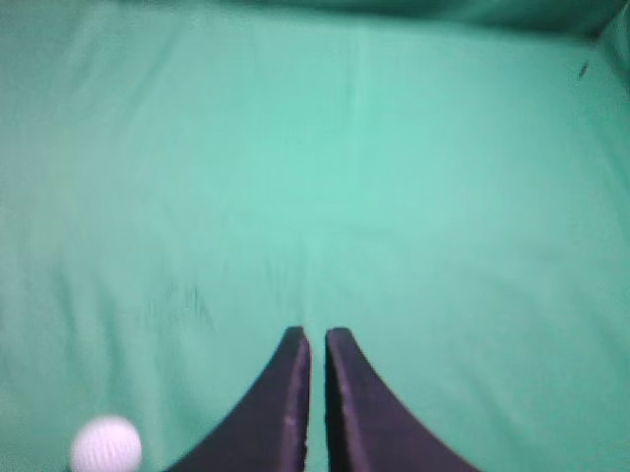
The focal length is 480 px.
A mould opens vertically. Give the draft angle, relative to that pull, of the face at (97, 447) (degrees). 89
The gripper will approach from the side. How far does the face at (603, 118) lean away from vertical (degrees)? 90
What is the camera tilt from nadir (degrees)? 36
